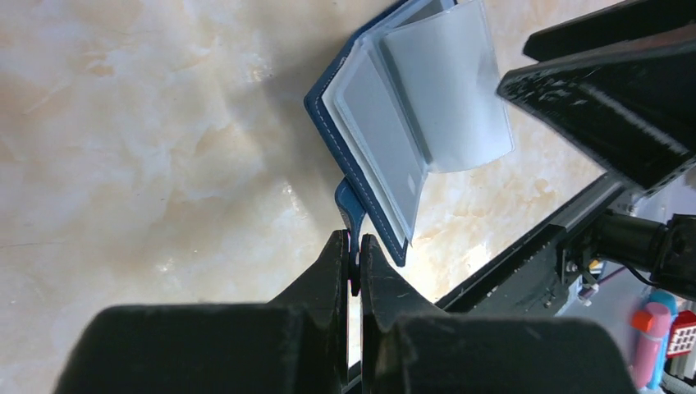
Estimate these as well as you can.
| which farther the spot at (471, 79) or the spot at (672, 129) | The spot at (471, 79). |
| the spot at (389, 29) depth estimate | 189 millimeters. |
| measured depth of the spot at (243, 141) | 169 millimeters. |
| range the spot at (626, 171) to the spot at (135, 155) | 207 millimeters. |
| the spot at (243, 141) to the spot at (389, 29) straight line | 98 millimeters. |
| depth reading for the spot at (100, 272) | 146 millimeters. |
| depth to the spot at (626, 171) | 151 millimeters. |
